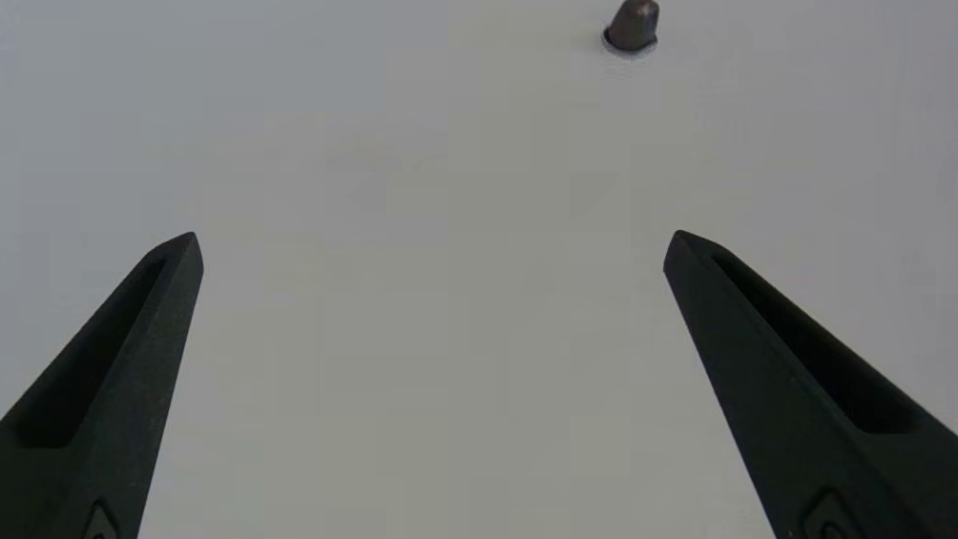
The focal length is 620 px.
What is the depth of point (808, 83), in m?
0.385
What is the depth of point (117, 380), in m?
0.080
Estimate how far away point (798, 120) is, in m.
0.367
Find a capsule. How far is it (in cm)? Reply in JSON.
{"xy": [633, 25], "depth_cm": 39.6}
